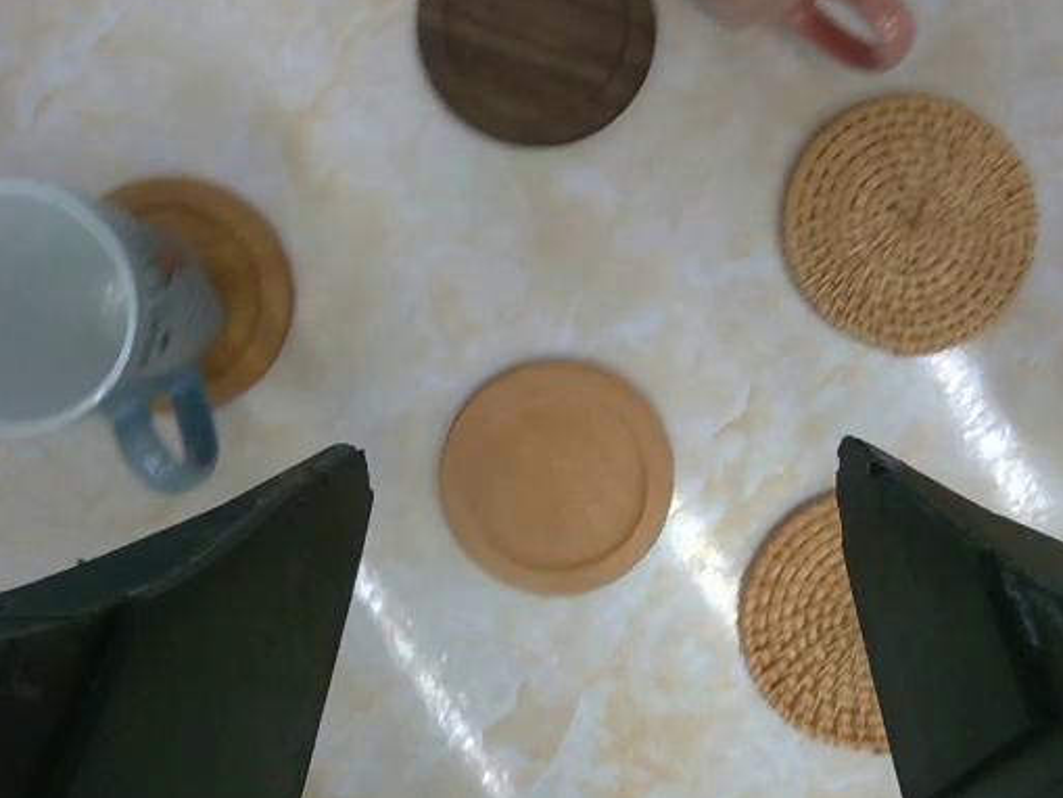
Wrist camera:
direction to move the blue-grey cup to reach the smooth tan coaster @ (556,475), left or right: right
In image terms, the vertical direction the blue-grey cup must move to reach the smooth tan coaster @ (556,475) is down.
